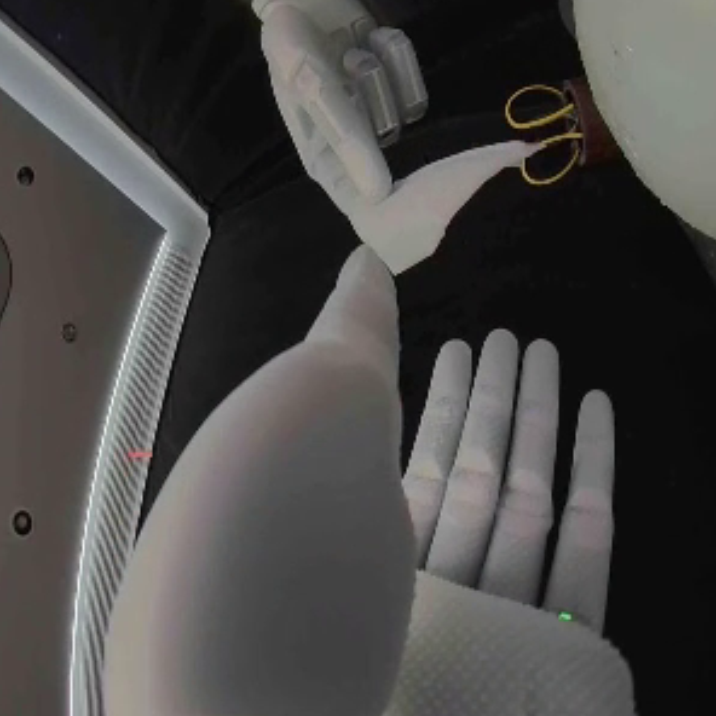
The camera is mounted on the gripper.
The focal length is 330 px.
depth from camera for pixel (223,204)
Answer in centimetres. about 146.1 centimetres
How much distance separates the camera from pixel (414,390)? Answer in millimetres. about 687 millimetres
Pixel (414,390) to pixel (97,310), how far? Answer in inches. about 47.3 inches
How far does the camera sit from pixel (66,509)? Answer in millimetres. about 849 millimetres
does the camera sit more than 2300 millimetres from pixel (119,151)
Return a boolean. false
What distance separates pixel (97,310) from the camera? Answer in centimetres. about 104.3 centimetres
